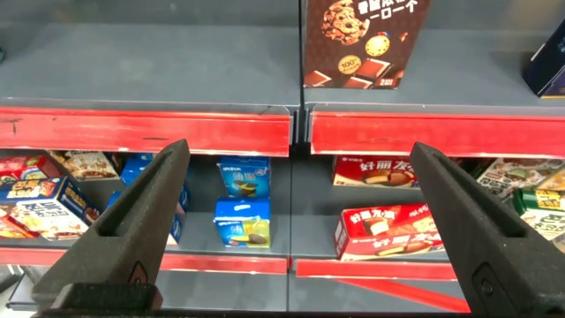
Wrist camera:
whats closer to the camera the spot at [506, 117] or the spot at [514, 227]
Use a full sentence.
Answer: Checking the spot at [506, 117] against the spot at [514, 227], the one with less depth is the spot at [514, 227].
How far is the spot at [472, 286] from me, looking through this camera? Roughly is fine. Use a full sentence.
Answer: From where the picture was taken, the spot at [472, 286] is about 3 inches away.
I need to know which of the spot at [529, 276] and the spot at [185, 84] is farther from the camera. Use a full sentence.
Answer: Comparing the spot at [185, 84] and the spot at [529, 276], the more distant object is the spot at [185, 84].
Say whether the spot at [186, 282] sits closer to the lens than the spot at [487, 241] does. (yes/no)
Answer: No
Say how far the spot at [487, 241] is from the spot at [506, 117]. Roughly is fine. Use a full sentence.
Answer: The spot at [487, 241] and the spot at [506, 117] are 10 inches apart.
